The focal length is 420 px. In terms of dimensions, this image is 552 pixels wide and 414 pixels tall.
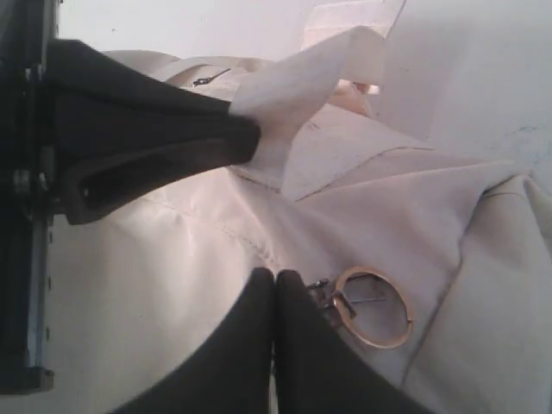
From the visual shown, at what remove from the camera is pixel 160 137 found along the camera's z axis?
0.14m

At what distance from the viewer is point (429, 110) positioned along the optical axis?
0.34 metres

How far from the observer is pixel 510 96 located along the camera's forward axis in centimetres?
32.0

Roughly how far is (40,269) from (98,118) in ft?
0.16

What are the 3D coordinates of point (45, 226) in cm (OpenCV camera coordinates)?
(-7.0, 1.1, 13.1)

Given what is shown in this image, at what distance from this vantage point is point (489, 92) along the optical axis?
327 mm

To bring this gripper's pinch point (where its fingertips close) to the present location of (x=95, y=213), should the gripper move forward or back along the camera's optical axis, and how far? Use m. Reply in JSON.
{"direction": "forward", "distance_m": 0.028}

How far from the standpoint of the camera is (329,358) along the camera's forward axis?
7.5cm

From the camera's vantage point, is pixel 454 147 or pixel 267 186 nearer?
pixel 267 186

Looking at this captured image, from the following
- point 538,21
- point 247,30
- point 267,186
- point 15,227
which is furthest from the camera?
point 247,30

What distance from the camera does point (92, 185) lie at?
14.5 cm

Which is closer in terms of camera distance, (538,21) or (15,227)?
(15,227)

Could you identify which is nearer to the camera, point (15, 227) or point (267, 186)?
point (15, 227)

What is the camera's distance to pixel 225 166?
16.4 cm

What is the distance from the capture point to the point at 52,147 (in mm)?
127

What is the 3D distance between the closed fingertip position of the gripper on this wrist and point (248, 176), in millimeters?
63

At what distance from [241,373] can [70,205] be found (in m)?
0.10

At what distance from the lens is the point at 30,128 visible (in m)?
0.12

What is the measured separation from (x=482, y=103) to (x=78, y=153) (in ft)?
0.98

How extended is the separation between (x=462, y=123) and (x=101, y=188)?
0.917 feet

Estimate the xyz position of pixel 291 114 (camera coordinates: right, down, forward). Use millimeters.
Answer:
(6, -29, 159)

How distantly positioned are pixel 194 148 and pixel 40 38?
0.187 feet

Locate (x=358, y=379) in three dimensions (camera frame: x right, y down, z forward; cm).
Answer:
(1.3, 3.0, 6.9)

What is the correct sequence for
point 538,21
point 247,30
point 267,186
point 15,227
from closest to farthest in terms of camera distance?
point 15,227 → point 267,186 → point 538,21 → point 247,30

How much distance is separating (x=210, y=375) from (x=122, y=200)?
99 mm

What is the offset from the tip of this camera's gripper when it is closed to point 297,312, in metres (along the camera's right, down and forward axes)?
(0.005, -0.006, -0.028)

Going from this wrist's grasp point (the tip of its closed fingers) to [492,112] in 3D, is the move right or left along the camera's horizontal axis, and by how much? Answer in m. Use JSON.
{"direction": "right", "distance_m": 0.164}
